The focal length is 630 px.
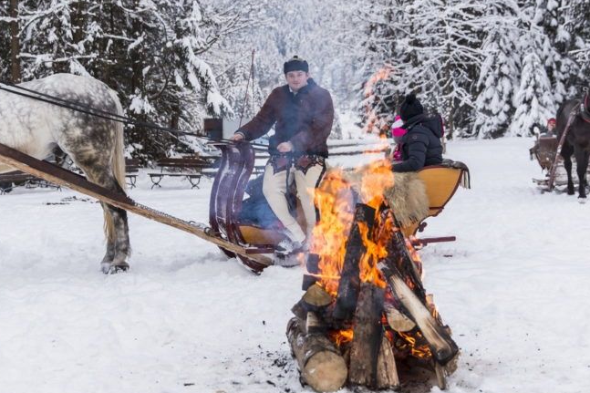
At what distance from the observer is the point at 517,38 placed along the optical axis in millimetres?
28296

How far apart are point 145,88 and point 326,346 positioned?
606 inches

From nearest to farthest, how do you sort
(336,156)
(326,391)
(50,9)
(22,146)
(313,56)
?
(326,391) → (22,146) → (50,9) → (336,156) → (313,56)

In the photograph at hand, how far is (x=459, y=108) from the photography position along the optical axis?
30.6 metres

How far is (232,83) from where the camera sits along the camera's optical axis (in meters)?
29.4

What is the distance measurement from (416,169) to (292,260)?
153 centimetres

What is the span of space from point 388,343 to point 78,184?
3.42m

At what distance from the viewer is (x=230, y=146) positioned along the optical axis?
6288mm

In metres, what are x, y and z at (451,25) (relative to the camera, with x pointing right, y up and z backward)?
(6.49, 7.15, -26.38)

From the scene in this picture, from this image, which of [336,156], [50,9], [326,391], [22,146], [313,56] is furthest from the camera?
[313,56]

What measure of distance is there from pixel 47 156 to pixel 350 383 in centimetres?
428

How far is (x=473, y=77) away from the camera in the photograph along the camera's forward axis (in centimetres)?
3051

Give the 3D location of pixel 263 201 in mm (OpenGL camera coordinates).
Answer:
(-330, -46, -6557)

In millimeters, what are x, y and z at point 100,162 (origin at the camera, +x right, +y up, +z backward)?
(-2009, 348, -6319)

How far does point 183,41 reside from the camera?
17863 mm

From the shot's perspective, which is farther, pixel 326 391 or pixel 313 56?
pixel 313 56

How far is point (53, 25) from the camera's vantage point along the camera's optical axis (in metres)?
15.9

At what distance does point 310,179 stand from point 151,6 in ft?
43.2

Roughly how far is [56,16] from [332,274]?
13775mm

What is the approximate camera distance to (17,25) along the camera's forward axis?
50.3 ft

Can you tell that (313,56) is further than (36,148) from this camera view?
Yes

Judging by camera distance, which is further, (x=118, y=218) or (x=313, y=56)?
(x=313, y=56)

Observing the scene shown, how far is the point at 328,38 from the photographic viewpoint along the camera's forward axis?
1216 inches
